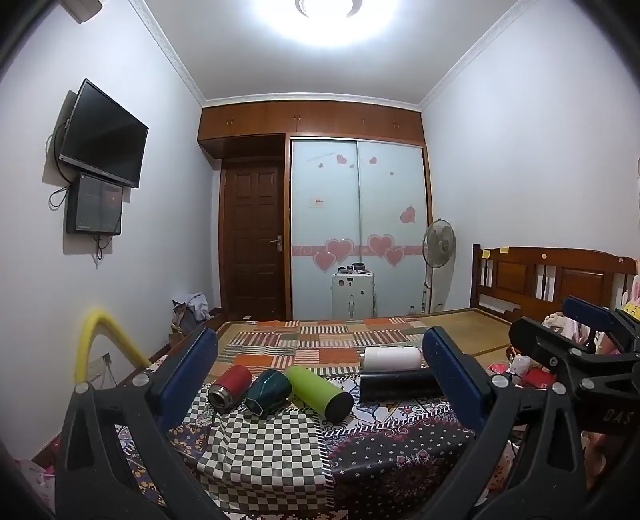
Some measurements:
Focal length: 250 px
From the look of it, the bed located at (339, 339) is 129 cm from the camera.
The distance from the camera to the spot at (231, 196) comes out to 296 cm.
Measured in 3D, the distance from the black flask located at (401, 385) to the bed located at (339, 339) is 89 cm.
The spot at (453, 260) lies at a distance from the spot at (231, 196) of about 269 cm.
